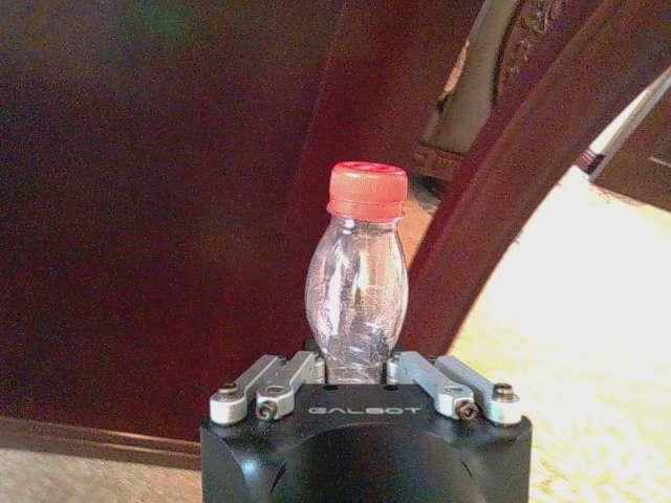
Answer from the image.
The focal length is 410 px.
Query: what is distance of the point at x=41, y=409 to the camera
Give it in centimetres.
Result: 44.9
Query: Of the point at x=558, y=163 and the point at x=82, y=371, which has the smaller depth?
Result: point at x=558, y=163
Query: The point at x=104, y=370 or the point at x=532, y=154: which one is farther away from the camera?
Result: point at x=104, y=370
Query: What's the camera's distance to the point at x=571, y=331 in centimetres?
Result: 100.3
